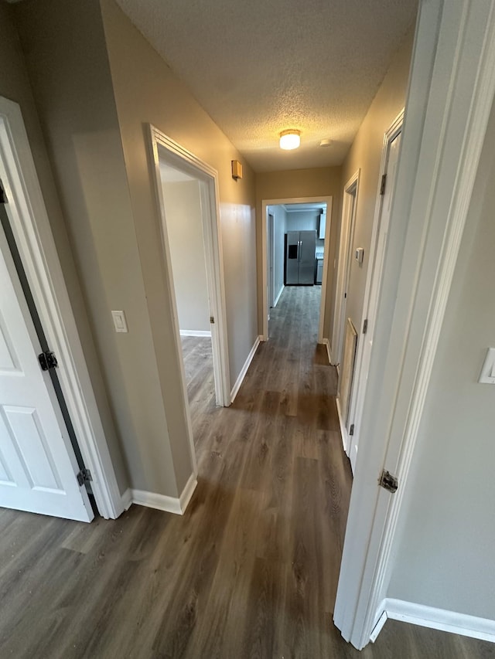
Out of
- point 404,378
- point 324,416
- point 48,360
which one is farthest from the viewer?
point 324,416

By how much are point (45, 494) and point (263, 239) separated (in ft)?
11.5

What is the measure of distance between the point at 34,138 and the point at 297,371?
296 cm

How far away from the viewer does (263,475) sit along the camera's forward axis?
1.84 m

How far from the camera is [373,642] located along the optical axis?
1058 mm

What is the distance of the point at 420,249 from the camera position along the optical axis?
1.90ft

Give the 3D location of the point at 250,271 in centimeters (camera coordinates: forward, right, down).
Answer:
(344, 4, -76)

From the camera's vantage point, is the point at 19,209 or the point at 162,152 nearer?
the point at 19,209

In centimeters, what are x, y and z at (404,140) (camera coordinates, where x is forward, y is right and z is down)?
(60, 36, -43)

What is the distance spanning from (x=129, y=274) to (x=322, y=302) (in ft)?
10.3

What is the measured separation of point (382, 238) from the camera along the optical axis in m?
1.44

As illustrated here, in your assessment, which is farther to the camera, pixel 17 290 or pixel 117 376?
pixel 117 376

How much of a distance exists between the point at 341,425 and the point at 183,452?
4.49 ft

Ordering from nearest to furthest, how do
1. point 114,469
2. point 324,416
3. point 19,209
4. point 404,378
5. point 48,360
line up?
point 404,378, point 19,209, point 48,360, point 114,469, point 324,416

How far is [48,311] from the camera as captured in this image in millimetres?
1137

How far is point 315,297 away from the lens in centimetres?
682

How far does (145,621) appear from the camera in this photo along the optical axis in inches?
44.4

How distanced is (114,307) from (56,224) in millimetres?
409

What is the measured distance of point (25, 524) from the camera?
5.04ft

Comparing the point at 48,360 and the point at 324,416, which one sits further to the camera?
the point at 324,416

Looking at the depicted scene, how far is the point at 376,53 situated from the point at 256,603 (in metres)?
2.60

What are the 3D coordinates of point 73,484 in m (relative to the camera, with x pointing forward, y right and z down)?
(1.44, -0.97, 0.86)

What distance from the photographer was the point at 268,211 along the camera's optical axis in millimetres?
5340
